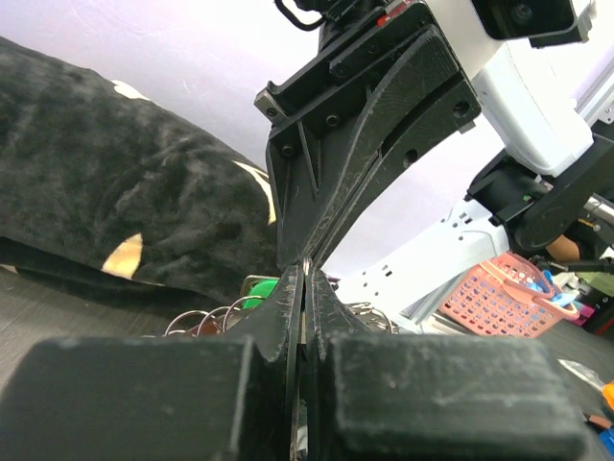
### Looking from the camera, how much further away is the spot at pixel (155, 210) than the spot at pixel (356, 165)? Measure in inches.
Roughly 9 inches

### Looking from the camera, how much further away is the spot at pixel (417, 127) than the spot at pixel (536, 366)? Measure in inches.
Roughly 6 inches

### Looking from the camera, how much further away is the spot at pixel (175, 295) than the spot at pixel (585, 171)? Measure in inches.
Roughly 4 inches

